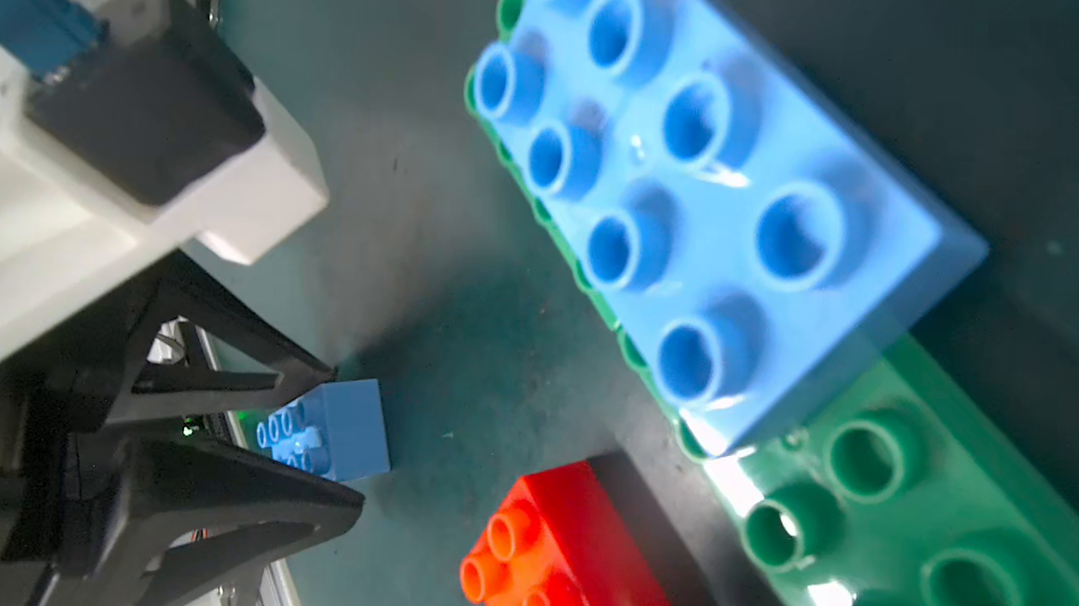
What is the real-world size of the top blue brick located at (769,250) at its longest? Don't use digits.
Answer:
Seven centimetres
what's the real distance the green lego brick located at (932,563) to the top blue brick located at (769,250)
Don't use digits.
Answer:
Four centimetres
